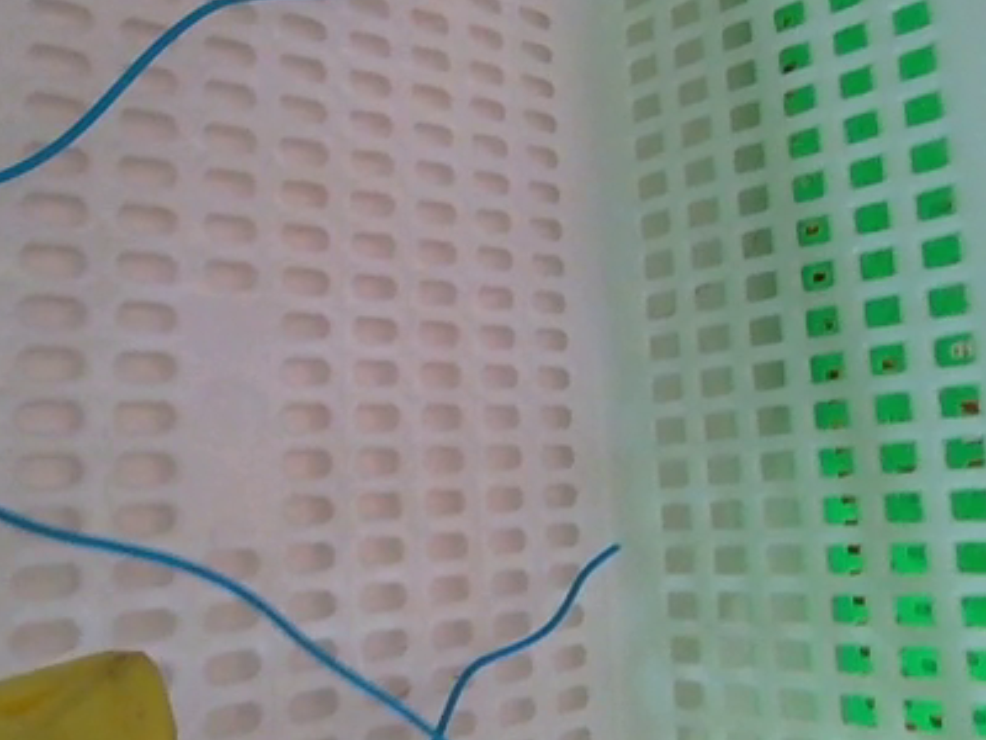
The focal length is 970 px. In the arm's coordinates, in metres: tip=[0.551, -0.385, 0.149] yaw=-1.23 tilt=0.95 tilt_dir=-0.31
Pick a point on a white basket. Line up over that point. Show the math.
White basket: pixel (785, 70)
Where the gripper would land: (206, 651)
Gap right in the image: about 0.103 m
Gap up in the image: about 0.129 m
Image right, in the arm's axes = (cos(yaw), sin(yaw)) = (cos(-1.23), sin(-1.23)) = (0.334, -0.942)
Image up, in the arm's axes = (-sin(yaw), cos(yaw)) = (0.942, 0.334)
Move = gap right * image right + gap up * image up = 0.103 * (0.334, -0.942) + 0.129 * (0.942, 0.334) = (0.156, -0.054) m
Goal = tip + move = (0.551, -0.385) + (0.156, -0.054) = (0.707, -0.439) m
Length of the move = sqrt(0.156^2 + (-0.054)^2) = 0.165 m
Lined up before the move (within 0.02 m)? 0.165 >= 0.02, so no
